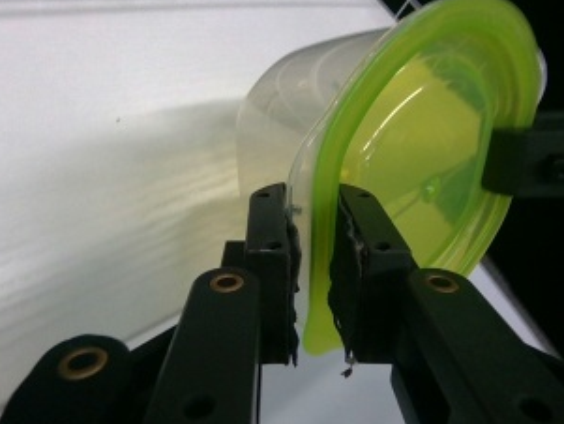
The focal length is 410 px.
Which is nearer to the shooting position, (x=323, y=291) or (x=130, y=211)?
(x=323, y=291)

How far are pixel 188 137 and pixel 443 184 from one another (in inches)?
12.21

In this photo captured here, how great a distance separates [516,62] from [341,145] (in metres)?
0.071

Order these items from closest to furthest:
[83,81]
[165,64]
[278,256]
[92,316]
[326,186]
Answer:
1. [278,256]
2. [326,186]
3. [92,316]
4. [83,81]
5. [165,64]

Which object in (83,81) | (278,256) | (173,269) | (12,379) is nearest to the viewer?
(278,256)

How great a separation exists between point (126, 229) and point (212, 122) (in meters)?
0.159

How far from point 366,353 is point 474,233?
0.104 m

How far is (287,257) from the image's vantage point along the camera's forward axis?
79 millimetres

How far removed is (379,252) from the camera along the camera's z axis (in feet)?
0.252

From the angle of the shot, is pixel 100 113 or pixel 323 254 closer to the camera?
pixel 323 254

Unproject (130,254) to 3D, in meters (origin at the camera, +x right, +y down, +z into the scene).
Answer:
(-0.124, 0.034, 0.329)

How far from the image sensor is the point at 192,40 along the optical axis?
0.484 m

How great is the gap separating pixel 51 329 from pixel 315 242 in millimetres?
255

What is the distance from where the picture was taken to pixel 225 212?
38.8 cm

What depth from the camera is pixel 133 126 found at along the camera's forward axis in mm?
391

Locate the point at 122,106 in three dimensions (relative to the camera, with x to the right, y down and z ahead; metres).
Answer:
(-0.158, -0.105, 0.396)

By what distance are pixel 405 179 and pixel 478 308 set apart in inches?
3.48

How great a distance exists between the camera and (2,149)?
32.6 cm

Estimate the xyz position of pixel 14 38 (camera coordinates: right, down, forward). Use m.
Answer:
(-0.257, -0.166, 0.379)

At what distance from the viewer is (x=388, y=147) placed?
144 millimetres

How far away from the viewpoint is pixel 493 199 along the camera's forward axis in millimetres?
161

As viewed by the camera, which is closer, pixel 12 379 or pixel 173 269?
pixel 12 379

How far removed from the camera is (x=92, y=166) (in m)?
0.352
